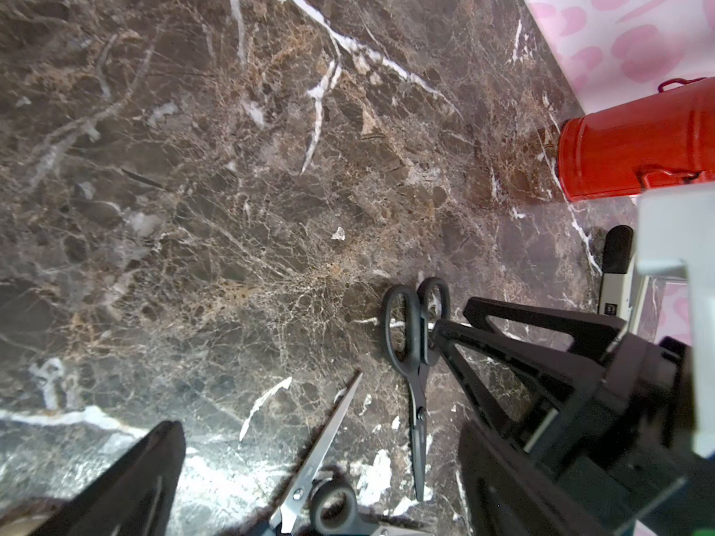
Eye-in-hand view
Depth reading at the point at (x=150, y=378) (mm)?
About 134 mm
The red pen cup located at (x=643, y=144) is how far from the camera (mm)?
About 317 mm
Please verify whether the lens is less than 500 mm from the point at (x=525, y=206). Write 1 for yes and 0 for no.
1
distance camera the point at (x=74, y=212)
Give it in mm.
About 114 mm
Can you tell how far the point at (x=180, y=388) is from the camera (mm)?
About 143 mm
Which one's nearer, the point at (x=551, y=110) or the point at (x=369, y=77)?
The point at (x=369, y=77)
How far away from the viewer does the point at (x=619, y=53) sit (mm)?
About 371 mm
The red pen cup located at (x=643, y=144) is how far from the point at (x=525, y=206) (mm)?
About 107 mm
